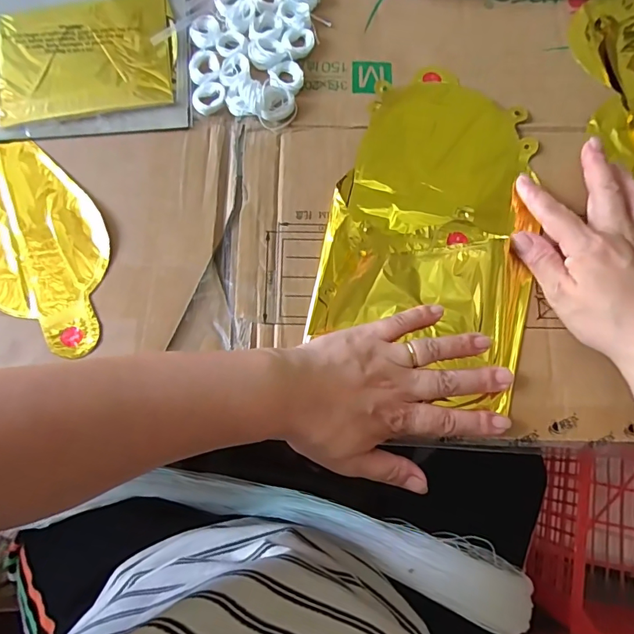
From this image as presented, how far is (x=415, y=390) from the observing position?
306 millimetres

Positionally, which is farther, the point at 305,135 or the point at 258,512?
the point at 258,512

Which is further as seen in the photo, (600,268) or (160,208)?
(160,208)

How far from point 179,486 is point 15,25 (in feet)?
1.56

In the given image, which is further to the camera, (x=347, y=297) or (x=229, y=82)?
(x=229, y=82)

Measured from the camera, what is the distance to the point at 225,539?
0.41 meters

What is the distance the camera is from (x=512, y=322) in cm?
33.7

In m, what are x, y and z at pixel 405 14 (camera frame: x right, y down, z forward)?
(0.080, -0.272, 0.415)

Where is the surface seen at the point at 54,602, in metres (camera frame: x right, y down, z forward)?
(-0.254, 0.277, 0.434)

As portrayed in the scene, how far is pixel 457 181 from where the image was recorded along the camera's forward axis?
0.37 metres

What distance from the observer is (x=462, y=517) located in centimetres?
92.3

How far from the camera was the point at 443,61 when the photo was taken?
0.40m

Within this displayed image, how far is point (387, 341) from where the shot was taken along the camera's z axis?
31.7 centimetres

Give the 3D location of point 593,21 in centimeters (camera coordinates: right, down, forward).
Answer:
(24.3, -26.0, 40.8)

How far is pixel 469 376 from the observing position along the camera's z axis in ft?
1.04

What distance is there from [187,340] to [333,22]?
308 mm

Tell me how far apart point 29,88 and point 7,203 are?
0.338 feet

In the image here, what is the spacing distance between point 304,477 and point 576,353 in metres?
0.79

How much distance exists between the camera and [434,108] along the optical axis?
38.2 centimetres

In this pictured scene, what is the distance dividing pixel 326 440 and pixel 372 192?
0.641 feet

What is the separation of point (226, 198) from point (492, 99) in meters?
0.24

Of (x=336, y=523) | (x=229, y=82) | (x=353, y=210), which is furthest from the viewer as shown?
(x=336, y=523)

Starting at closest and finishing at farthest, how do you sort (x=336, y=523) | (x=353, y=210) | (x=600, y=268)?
(x=600, y=268)
(x=353, y=210)
(x=336, y=523)
